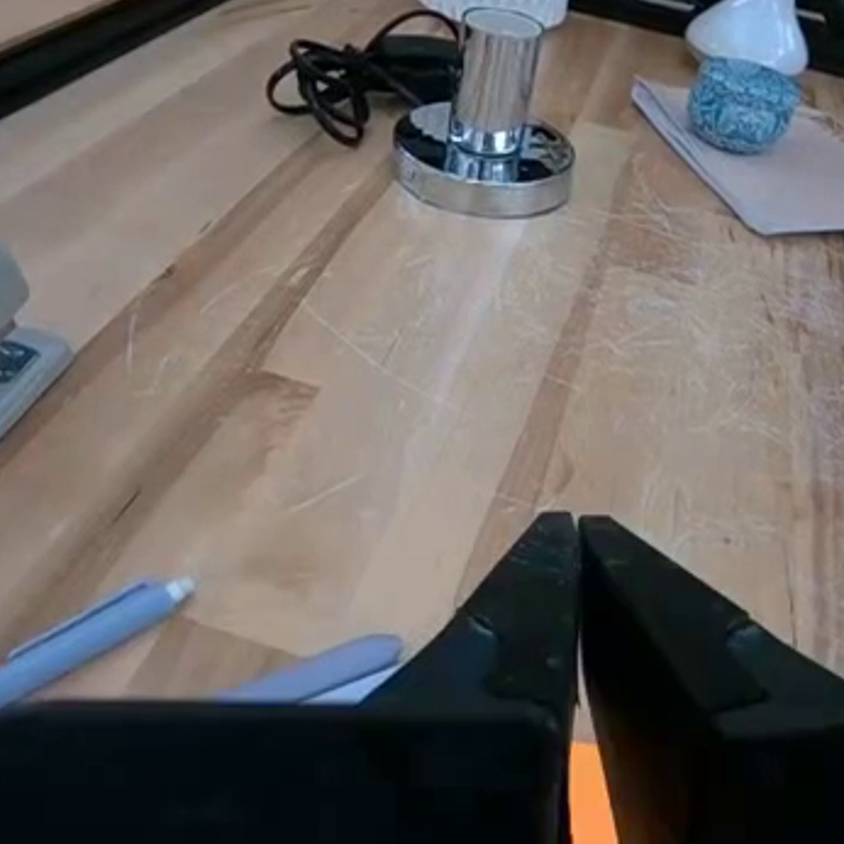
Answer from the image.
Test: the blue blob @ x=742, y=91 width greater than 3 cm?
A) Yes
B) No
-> A
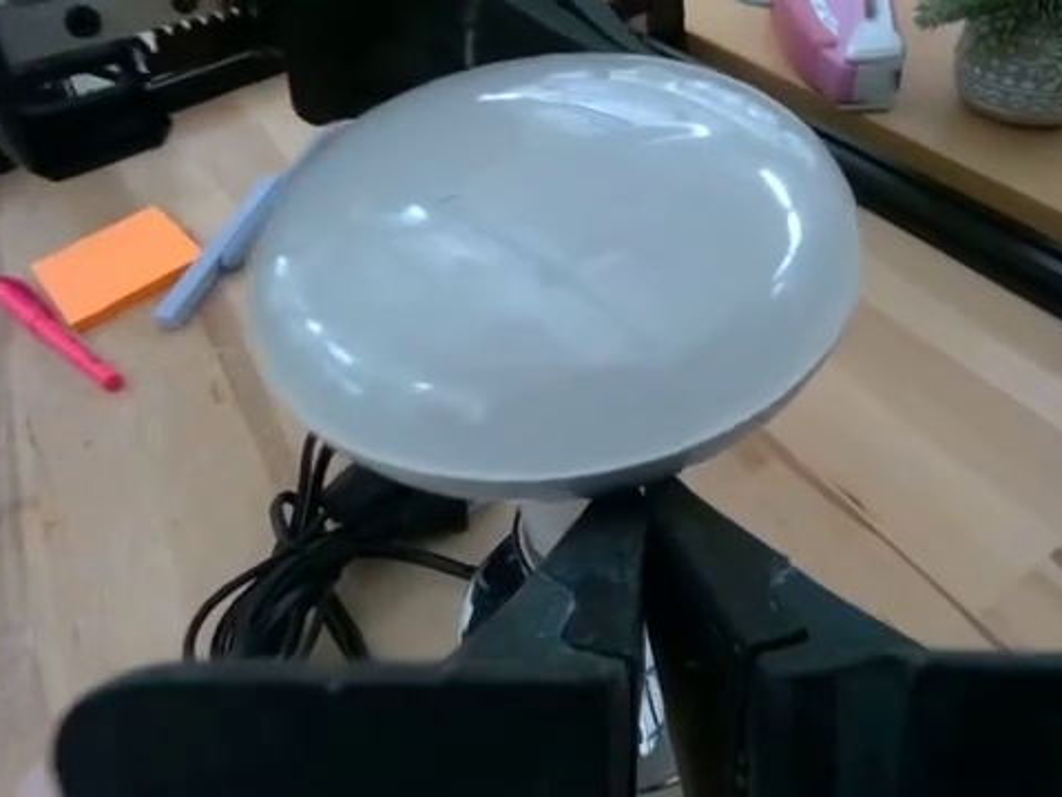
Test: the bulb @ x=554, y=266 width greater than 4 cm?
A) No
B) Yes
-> B
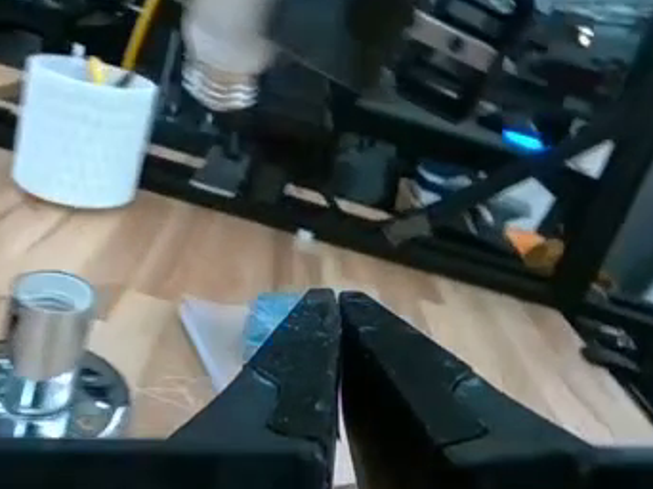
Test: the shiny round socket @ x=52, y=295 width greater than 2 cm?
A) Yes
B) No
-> A
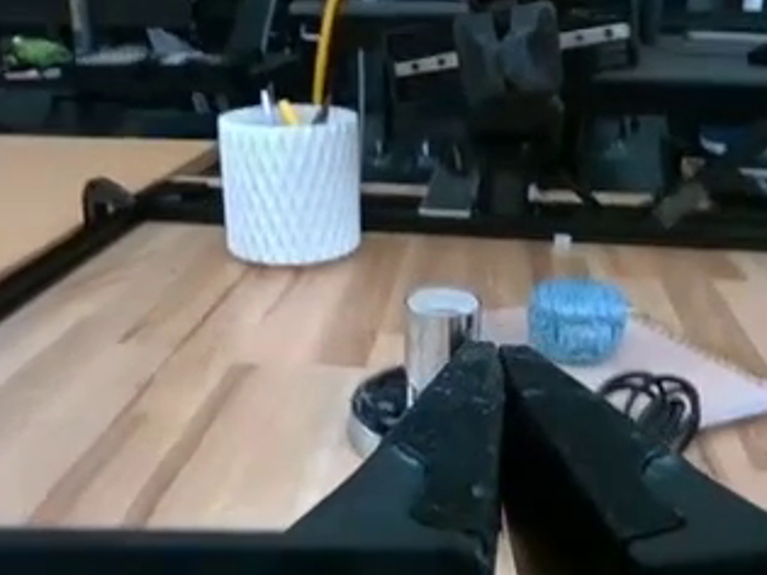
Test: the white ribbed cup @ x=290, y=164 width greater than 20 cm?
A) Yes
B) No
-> B
